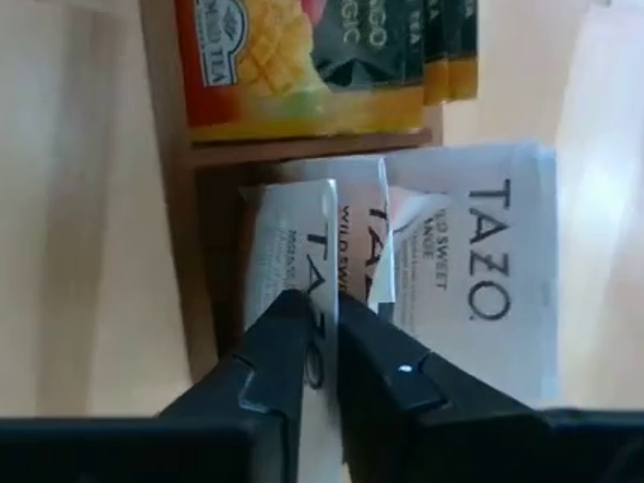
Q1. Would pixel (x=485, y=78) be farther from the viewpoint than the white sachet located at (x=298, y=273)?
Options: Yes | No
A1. Yes

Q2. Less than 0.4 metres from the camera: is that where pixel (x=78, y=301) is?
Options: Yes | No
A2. Yes

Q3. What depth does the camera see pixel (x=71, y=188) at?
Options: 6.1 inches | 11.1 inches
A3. 6.1 inches

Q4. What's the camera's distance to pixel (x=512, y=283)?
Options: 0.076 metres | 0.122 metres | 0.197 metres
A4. 0.122 metres

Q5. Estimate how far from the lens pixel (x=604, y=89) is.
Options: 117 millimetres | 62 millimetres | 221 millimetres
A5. 221 millimetres

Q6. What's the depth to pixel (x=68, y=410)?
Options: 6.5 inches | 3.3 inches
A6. 6.5 inches

